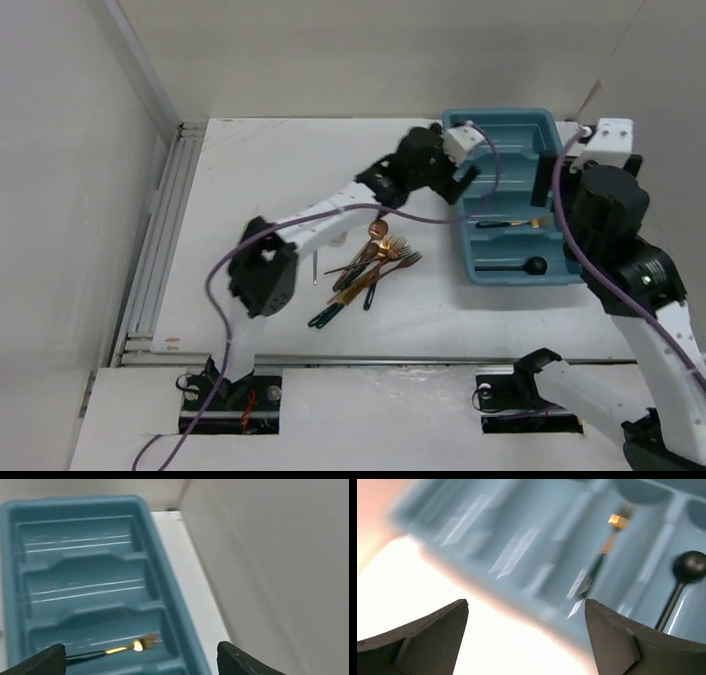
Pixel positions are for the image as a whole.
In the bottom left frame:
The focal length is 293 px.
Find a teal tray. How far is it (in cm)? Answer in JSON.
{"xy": [168, 591], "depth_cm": 53.8}
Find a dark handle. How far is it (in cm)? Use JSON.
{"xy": [88, 656], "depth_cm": 52.5}
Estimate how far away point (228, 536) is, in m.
0.59
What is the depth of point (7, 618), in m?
0.45
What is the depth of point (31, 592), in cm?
54.7
